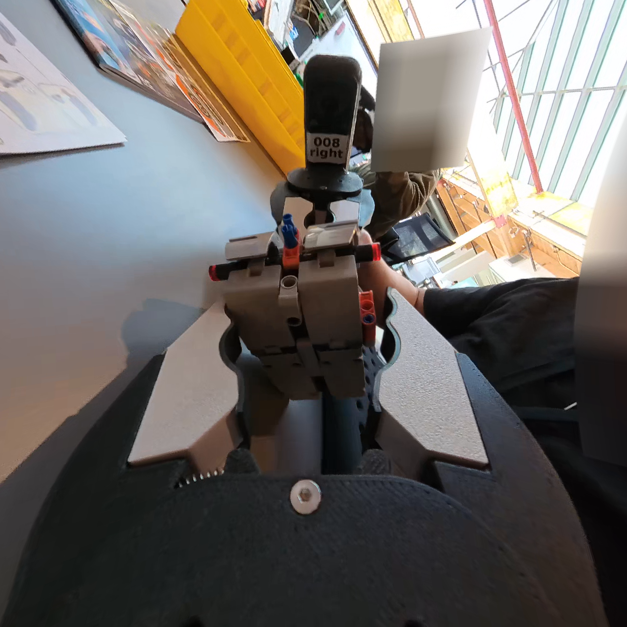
Q1. Give me the depth of the spot at pixel column 404, row 463. Give it in cm.
A1. ~6.8 cm

Q2. Which one is deeper in the image, the spot at pixel column 85, row 161 or the spot at pixel column 104, row 407?
A2. the spot at pixel column 85, row 161

Q3. how far apart the spot at pixel column 404, row 463 and the spot at pixel column 157, row 337
Give it in cm.
A3. ~12.6 cm

